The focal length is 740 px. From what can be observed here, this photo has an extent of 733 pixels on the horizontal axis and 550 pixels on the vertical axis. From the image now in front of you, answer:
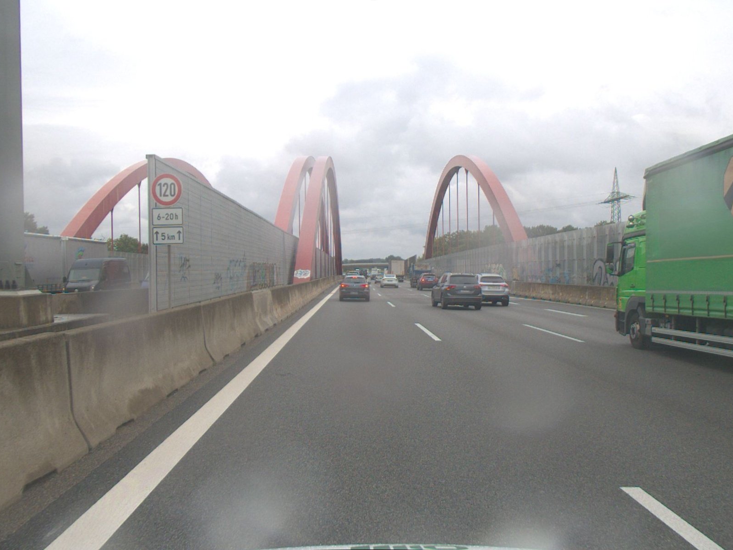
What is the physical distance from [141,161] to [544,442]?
42.7 feet

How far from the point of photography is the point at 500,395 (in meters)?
9.56

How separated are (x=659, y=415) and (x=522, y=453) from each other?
2573 millimetres

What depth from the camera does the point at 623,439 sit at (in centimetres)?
702

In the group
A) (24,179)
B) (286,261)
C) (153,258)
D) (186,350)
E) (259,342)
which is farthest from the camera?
(286,261)

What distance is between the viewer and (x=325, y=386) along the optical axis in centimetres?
1013

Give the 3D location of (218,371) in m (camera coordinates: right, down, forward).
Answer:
(-2.35, 1.45, 11.72)

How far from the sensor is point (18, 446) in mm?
5185

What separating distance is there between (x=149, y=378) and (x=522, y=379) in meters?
5.36

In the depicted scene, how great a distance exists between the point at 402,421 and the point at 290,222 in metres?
62.9

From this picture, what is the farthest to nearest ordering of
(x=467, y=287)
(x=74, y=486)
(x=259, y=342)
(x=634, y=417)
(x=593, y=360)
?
(x=467, y=287)
(x=259, y=342)
(x=593, y=360)
(x=634, y=417)
(x=74, y=486)

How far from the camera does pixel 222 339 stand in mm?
13547

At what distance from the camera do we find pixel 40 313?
14.7 m

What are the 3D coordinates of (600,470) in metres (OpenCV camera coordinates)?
(1.86, 1.48, 5.90)

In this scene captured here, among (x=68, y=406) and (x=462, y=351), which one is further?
(x=462, y=351)

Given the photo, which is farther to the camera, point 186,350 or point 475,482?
point 186,350

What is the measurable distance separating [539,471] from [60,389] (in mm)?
3924

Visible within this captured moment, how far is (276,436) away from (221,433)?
56 centimetres

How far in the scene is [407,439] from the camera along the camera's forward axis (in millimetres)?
6974

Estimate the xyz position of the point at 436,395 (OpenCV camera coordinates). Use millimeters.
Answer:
(908, 1489, 9620)

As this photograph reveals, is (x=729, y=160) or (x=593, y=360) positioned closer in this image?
(x=729, y=160)

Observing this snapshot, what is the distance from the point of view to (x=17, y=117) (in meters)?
14.6

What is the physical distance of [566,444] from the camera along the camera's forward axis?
684 centimetres
